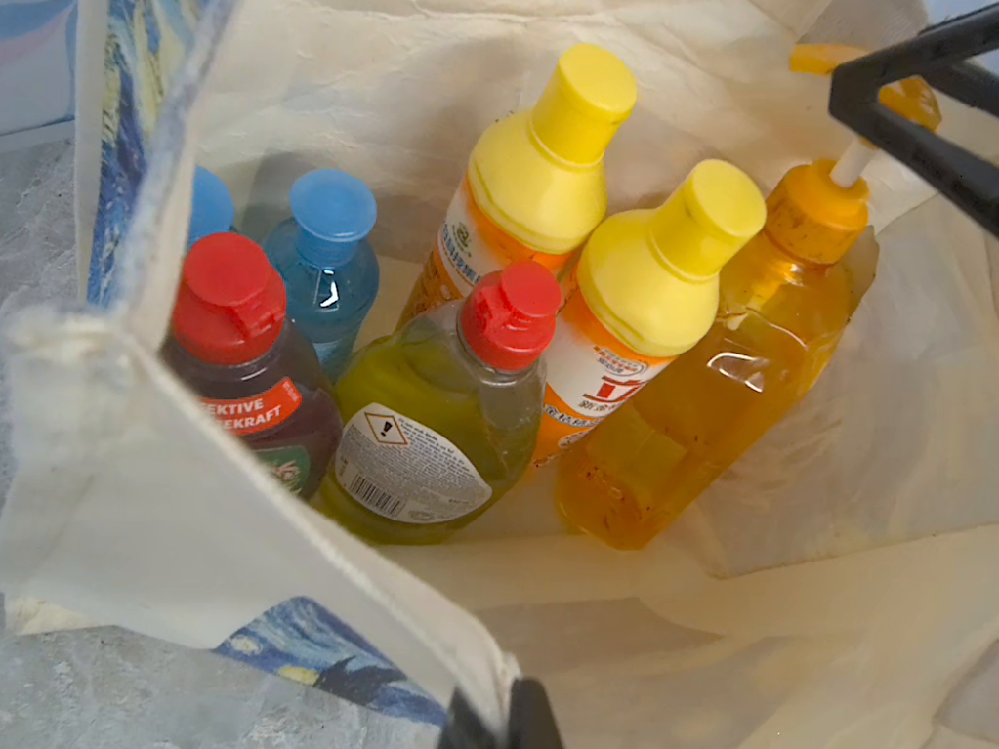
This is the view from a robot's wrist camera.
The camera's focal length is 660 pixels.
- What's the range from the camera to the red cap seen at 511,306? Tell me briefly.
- About 205 millimeters.
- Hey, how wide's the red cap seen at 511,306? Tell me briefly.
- That'd be about 29 millimeters.
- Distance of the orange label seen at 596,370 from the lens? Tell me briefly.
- The orange label seen at 596,370 sits about 252 millimeters away.
